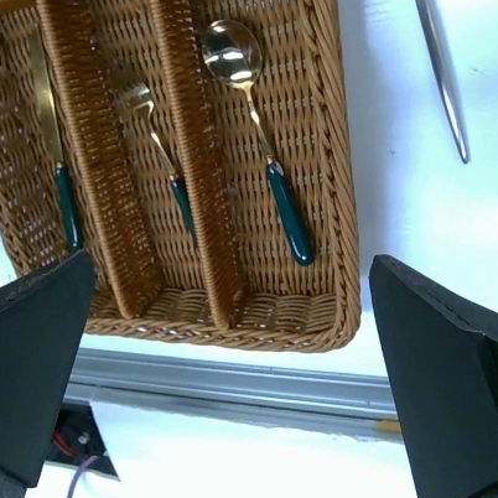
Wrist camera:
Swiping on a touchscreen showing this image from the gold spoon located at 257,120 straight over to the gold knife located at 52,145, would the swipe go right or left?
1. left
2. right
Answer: 1
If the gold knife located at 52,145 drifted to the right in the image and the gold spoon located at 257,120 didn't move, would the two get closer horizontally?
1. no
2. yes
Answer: 2
